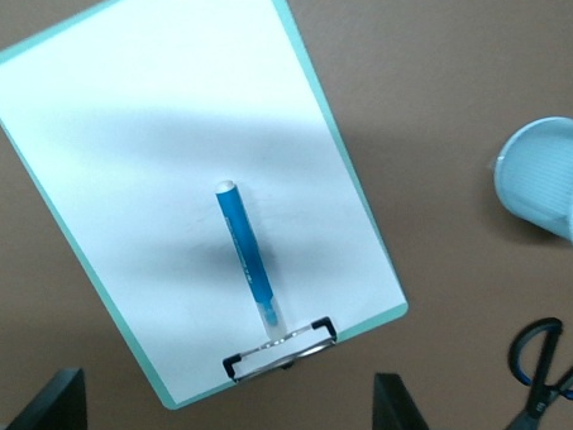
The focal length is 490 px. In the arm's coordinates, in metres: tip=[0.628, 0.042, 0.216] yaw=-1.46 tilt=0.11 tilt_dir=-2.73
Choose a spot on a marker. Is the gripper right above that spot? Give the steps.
Marker: pixel (228, 192)
Where the gripper would land: (239, 227)
Gap right in the image ≈ -0.008 m
Gap up in the image ≈ 0.027 m
Image right, in the arm's axes = (cos(yaw), sin(yaw)) = (cos(-1.46), sin(-1.46)) = (0.111, -0.994)
Image up, in the arm's axes = (-sin(yaw), cos(yaw)) = (0.994, 0.111)
Move = gap right * image right + gap up * image up = -0.008 * (0.111, -0.994) + 0.027 * (0.994, 0.111) = (0.026, 0.011) m
Target = tip + move = (0.628, 0.042) + (0.026, 0.011) = (0.654, 0.053) m
Distance to move = sqrt(0.026^2 + 0.011^2) = 0.028 m
Lined up (within 0.02 m)? 0.028 >= 0.02, so no
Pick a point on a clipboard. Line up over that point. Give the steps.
Clipboard: pixel (177, 87)
Where the gripper would land: (239, 227)
Gap right in the image ≈ -0.043 m
Gap up in the image ≈ 0.102 m
Image right, in the arm's axes = (cos(yaw), sin(yaw)) = (cos(-1.46), sin(-1.46)) = (0.111, -0.994)
Image up, in the arm's axes = (-sin(yaw), cos(yaw)) = (0.994, 0.111)
Move = gap right * image right + gap up * image up = -0.043 * (0.111, -0.994) + 0.102 * (0.994, 0.111) = (0.097, 0.054) m
Target = tip + move = (0.628, 0.042) + (0.097, 0.054) = (0.725, 0.096) m
Distance to move = sqrt(0.097^2 + 0.054^2) = 0.111 m
Lined up already (within 0.02 m)? 0.111 >= 0.02, so no
